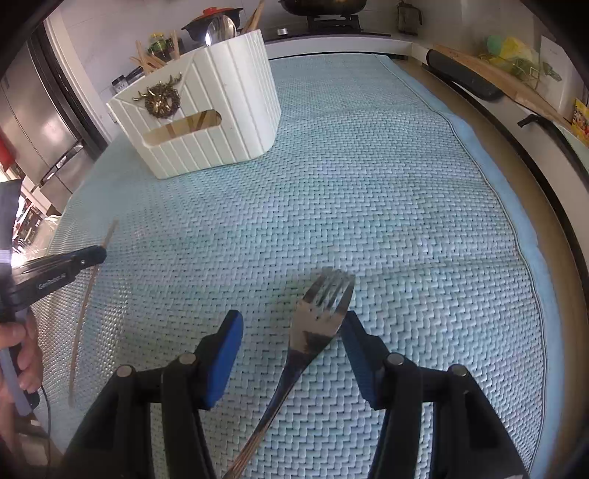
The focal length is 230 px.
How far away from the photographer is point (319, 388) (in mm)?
107

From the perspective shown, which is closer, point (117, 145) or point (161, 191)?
point (161, 191)

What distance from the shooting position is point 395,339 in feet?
0.368

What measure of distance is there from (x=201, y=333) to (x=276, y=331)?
0.166 feet

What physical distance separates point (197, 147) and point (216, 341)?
187 mm

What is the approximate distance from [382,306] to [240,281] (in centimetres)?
9.2

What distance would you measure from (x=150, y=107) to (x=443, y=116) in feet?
1.104

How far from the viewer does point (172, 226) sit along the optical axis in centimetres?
18.7

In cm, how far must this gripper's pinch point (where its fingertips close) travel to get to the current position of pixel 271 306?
1.6

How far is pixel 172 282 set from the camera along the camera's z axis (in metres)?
0.158

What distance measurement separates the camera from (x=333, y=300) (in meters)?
0.118

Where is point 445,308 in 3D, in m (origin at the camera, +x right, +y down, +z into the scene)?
(0.095, 0.033, 0.113)

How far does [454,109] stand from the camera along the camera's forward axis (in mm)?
223

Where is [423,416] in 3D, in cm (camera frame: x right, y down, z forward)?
(7.4, 9.0, 8.6)

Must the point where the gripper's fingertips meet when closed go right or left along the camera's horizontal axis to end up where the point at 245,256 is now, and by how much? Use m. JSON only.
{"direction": "left", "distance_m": 0.033}

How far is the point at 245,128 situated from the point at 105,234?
0.706ft

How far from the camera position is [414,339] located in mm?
109

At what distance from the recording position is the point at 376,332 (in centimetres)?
11.7

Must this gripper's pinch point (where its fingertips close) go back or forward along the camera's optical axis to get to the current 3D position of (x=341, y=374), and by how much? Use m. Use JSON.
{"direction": "back", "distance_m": 0.020}

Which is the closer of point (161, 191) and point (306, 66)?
point (161, 191)

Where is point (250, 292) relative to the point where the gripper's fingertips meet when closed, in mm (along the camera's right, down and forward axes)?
(-27, -12, 14)

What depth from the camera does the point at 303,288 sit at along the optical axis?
13.8cm

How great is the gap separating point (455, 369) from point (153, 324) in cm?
18.6

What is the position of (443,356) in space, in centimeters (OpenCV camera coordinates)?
(8.9, 5.9, 9.9)

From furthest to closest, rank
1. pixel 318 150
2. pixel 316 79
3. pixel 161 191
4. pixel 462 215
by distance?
1. pixel 316 79
2. pixel 161 191
3. pixel 318 150
4. pixel 462 215

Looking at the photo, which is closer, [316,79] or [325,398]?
[325,398]

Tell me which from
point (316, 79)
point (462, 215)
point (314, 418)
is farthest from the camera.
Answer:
point (316, 79)
